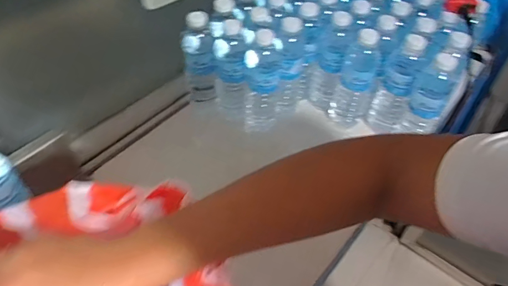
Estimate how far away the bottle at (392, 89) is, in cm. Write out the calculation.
Edges: (414, 33), (377, 133)
True span ≈ 19.5 cm
Span in the image = √((414 - 377)² + (133 - 33)²) = 107 px
Focal length ≈ 410 px
Distance = focal length · true span / span in the image = 410 · 19.5 / 107 = 74.7 cm
